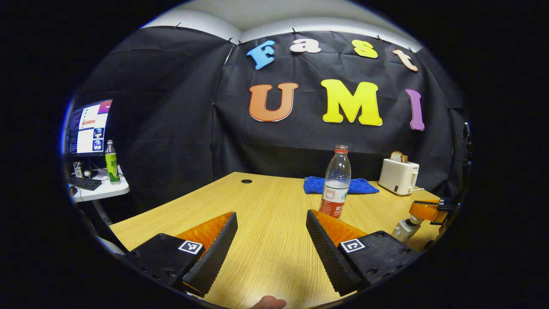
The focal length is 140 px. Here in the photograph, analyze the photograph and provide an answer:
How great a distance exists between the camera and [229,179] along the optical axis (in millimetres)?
640

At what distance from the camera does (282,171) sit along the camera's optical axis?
0.747 m

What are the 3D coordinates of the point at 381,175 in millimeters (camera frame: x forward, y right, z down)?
(533, 548, 104)

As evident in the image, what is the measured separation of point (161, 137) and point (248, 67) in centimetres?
77.3

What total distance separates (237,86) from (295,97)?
410 mm

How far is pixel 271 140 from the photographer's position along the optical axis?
720mm

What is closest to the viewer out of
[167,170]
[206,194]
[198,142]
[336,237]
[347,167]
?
[336,237]

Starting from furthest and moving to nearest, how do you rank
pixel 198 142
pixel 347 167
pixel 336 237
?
pixel 198 142 → pixel 347 167 → pixel 336 237

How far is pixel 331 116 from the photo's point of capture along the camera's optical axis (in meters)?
0.620

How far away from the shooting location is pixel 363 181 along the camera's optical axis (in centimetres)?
55.7

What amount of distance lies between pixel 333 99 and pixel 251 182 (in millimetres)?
628

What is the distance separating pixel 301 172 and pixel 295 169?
0.037 meters

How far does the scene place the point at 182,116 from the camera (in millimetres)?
614

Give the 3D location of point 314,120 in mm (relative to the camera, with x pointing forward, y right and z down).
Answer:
(651, 204, -214)

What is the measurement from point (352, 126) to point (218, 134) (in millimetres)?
787

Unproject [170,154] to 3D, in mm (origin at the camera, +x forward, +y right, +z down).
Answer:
(580, -551, -20)

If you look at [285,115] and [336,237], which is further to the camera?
[285,115]

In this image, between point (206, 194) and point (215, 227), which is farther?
point (206, 194)

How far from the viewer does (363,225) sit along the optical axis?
0.836ft

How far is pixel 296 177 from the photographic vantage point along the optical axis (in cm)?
72.7

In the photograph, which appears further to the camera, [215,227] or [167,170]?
[167,170]

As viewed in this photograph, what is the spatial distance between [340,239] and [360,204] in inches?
15.52

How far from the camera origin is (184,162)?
656 millimetres
